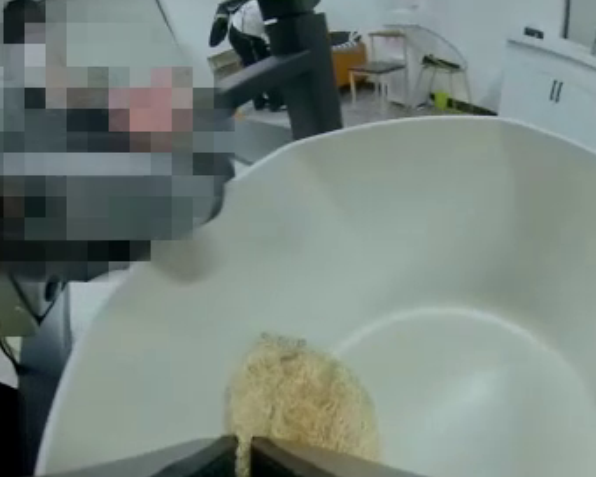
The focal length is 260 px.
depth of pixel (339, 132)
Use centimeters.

Roughly 14.6 cm.

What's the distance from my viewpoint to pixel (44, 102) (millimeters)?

Roughly 98 mm.

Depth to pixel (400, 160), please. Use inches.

Roughly 5.9 in.

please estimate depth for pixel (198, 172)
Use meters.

Roughly 0.099 m.

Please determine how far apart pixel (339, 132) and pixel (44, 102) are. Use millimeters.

Roughly 154 mm.

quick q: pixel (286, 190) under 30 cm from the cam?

Yes.

